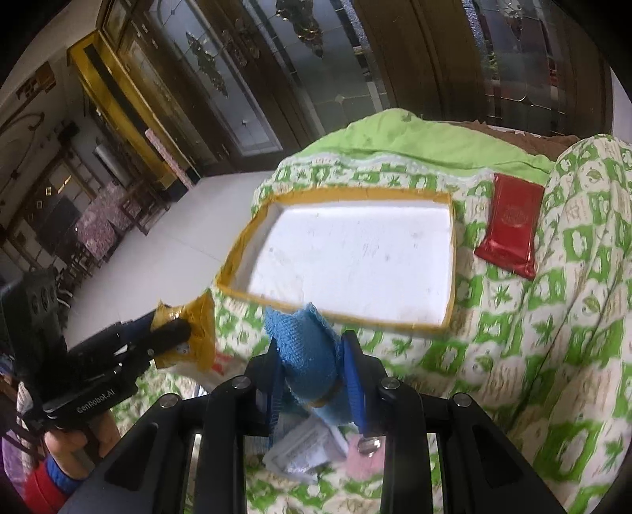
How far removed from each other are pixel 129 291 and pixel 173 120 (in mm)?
1687

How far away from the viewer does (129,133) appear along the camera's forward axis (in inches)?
66.47

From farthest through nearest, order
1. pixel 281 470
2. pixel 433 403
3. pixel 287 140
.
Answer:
pixel 287 140
pixel 281 470
pixel 433 403

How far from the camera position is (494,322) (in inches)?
7.63

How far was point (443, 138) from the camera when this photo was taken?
335 millimetres

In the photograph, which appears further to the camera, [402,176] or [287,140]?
[287,140]

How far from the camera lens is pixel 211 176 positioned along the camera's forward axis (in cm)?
229.0

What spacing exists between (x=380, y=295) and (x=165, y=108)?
8.498ft

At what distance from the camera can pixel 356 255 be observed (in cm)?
31.4

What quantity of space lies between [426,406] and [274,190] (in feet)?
1.590

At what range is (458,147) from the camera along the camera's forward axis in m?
0.315

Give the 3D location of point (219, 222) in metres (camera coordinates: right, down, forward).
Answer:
(-0.647, -0.354, 1.572)

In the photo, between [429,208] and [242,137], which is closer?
[429,208]

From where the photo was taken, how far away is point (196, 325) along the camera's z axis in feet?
0.559

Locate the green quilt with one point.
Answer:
(553, 356)

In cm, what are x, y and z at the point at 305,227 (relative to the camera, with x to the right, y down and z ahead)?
(-1.1, -7.2, 37.8)

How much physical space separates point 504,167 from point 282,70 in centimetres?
119.1

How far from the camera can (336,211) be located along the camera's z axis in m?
0.368
